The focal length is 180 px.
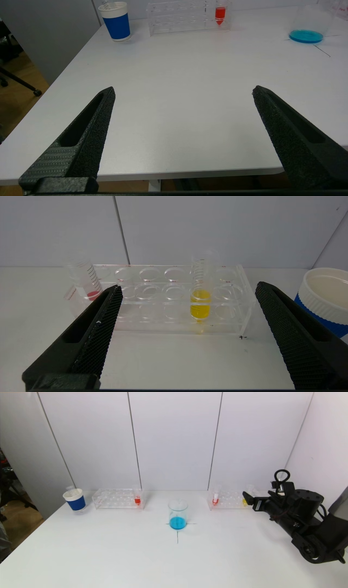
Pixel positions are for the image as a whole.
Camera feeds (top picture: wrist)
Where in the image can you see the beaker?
[307,26]

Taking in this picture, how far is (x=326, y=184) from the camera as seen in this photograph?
0.204 feet

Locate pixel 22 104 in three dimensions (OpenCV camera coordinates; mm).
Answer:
(-1364, 65, 1584)

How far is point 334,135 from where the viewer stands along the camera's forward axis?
9.17 inches

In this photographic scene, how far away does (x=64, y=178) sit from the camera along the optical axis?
0.061 m

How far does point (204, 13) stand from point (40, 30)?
72.5 cm

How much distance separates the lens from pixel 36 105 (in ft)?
1.109

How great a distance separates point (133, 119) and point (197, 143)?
0.363ft

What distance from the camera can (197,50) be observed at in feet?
1.432

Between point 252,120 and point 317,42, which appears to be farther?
point 317,42

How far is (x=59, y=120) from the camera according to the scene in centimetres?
30.2

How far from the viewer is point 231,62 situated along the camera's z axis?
0.383m

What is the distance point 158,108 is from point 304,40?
39.4 centimetres

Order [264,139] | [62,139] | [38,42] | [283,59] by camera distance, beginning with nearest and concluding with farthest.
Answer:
1. [62,139]
2. [264,139]
3. [283,59]
4. [38,42]

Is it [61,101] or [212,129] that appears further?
[61,101]

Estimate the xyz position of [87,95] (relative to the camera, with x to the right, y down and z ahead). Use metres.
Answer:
(-0.167, -0.002, 0.345)

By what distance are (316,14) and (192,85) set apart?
1.173 feet

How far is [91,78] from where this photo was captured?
0.388 metres
